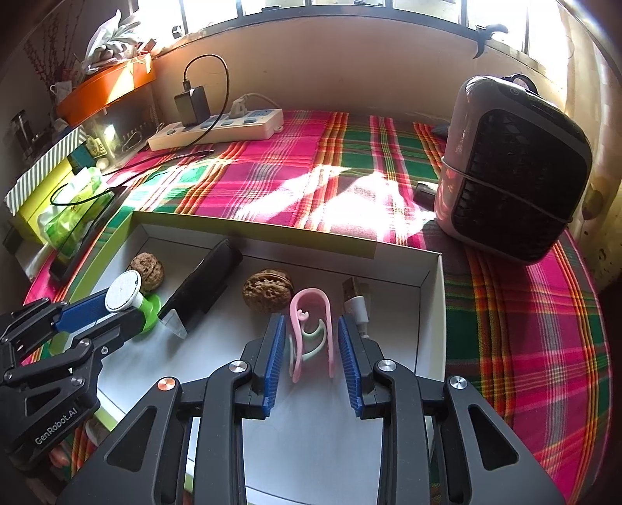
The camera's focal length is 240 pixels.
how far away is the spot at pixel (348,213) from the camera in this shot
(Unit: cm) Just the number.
19.5
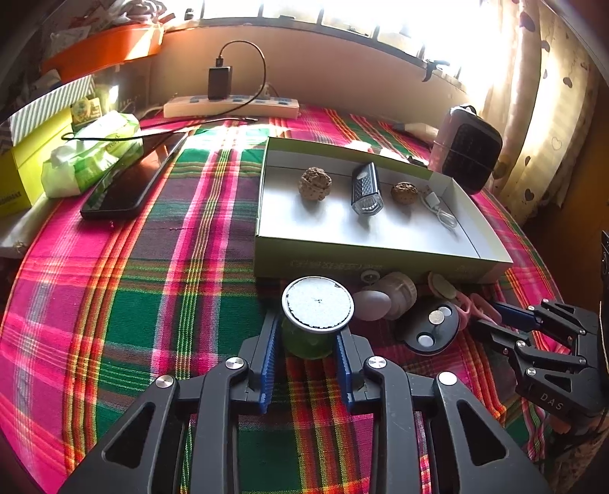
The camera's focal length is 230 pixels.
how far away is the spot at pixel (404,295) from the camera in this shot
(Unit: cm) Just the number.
13.1
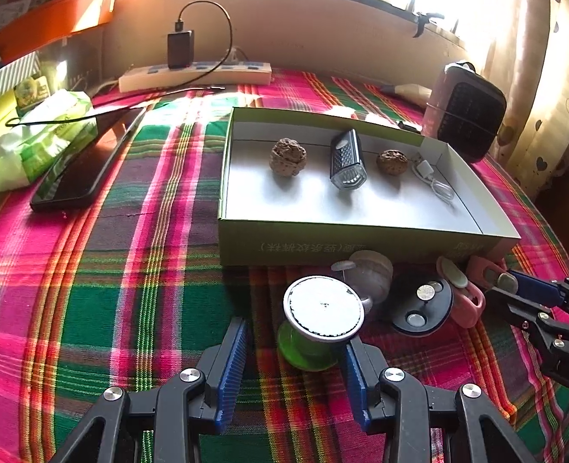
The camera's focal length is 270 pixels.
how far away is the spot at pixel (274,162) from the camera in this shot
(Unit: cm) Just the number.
19.8
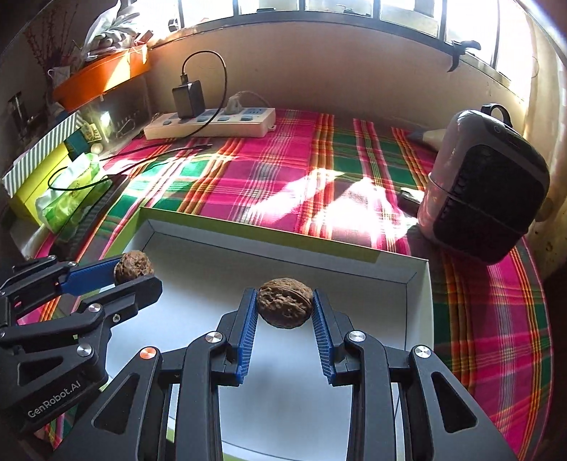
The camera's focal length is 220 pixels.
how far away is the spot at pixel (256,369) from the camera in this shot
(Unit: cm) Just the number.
12.2
